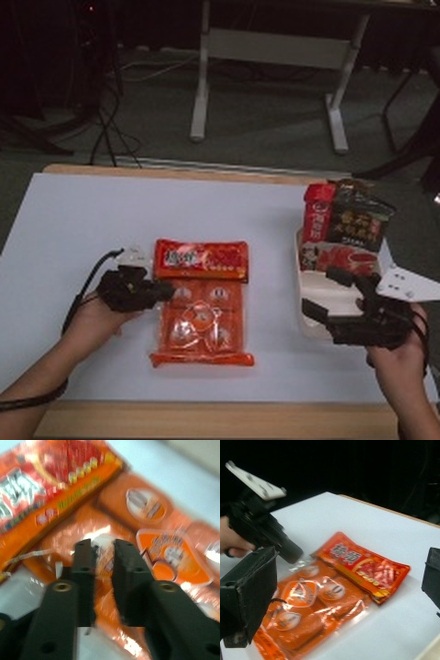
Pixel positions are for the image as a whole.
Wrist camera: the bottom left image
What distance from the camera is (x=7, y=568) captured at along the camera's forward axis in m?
0.124

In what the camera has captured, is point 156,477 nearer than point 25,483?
No

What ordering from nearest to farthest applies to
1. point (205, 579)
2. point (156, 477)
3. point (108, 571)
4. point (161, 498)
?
1. point (108, 571)
2. point (205, 579)
3. point (161, 498)
4. point (156, 477)

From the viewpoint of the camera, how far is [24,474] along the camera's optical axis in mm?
159

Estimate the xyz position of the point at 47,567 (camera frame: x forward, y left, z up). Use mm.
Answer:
(133, 44, -12)

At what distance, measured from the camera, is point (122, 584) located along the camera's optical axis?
0.281ft

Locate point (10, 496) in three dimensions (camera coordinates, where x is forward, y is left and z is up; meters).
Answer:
(0.146, 0.078, 0.042)

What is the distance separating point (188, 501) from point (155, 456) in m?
0.078

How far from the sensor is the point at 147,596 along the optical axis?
77mm

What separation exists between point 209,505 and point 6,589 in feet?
0.743

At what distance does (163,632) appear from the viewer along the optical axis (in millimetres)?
63

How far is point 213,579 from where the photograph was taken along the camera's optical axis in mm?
153

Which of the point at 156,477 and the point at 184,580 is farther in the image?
the point at 156,477

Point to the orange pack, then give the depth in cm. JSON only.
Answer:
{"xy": [165, 564], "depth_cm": 14.3}

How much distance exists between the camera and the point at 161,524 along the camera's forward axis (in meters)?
0.162

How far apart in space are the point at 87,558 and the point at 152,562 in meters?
0.063

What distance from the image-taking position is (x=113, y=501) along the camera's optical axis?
16.2 cm

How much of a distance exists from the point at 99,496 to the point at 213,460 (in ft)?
0.590
